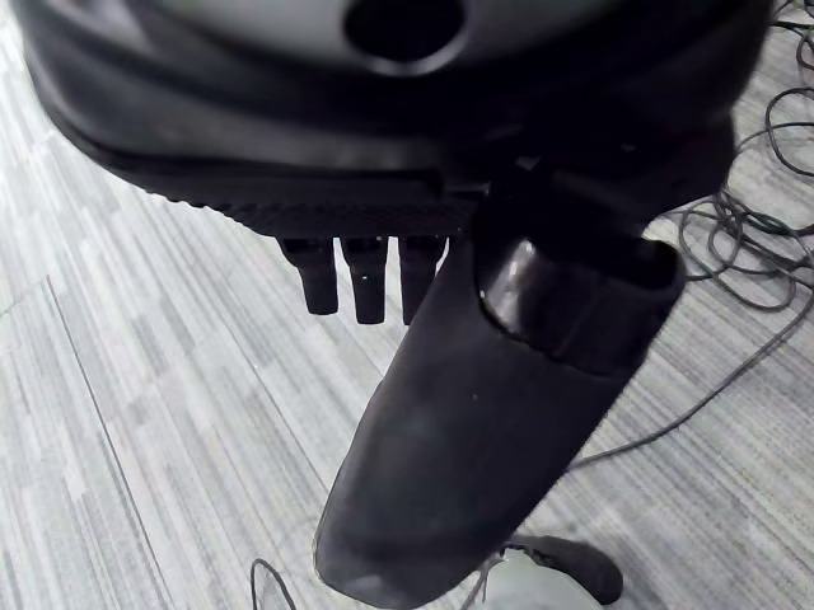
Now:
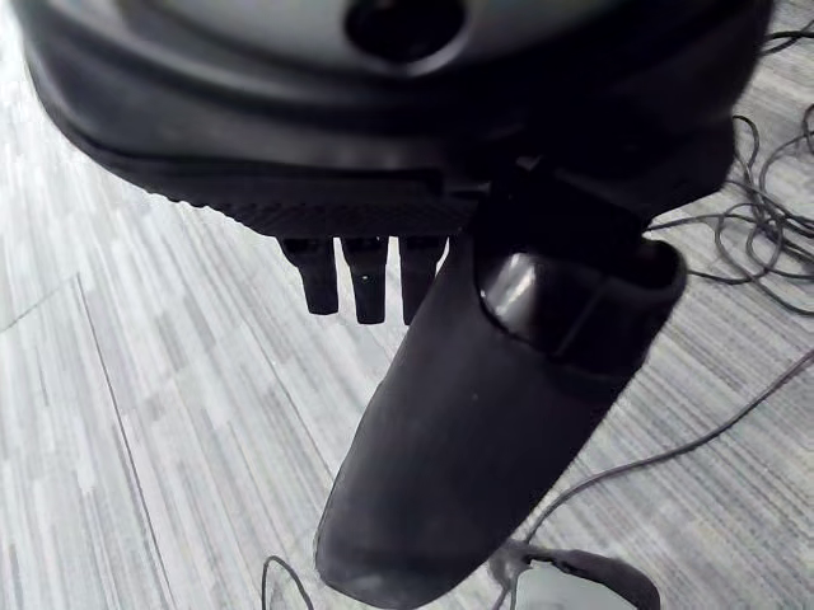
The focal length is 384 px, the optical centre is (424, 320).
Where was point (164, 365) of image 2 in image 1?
[145, 369]
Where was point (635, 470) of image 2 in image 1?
[601, 460]
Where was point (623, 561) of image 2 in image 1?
[590, 544]
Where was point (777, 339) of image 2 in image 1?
[734, 334]
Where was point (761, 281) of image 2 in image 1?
[720, 277]
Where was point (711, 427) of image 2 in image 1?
[671, 418]
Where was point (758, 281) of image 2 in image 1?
[718, 277]
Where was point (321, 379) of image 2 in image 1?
[303, 380]
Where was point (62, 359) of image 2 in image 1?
[40, 365]
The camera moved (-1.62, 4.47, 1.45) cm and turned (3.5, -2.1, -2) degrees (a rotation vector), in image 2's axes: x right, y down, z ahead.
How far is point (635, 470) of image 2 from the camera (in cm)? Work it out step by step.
In image 1: (601, 460)
Lens distortion: small
Without the rotation = (601, 460) rotated by (-3.5, 2.1, 2) degrees = (617, 497)
Disparity in y = 497 - 470 = 27 px
Pixels from centre = 497 - 320 = 177 px
Depth = (focal length * move down - pixels from centre * move ahead) / disparity = (384 * 4.47 - 177 * 1.45) / 27 = (1716.48 - 256.65) / 27 = 1459.83 / 27 = 54.1 cm
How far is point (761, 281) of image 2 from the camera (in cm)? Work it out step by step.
In image 1: (720, 277)
Lens distortion: small
Without the rotation = (720, 277) rotated by (-3.5, 2.1, 2) degrees = (743, 311)
Disparity in y = 311 - 281 = 30 px
Pixels from centre = 311 - 320 = -9 px
Depth = (focal length * move down - pixels from centre * move ahead) / disparity = (384 * 4.47 - (-9) * 1.45) / 30 = (1716.48 - (-13.05)) / 30 = 1729.53 / 30 = 57.7 cm
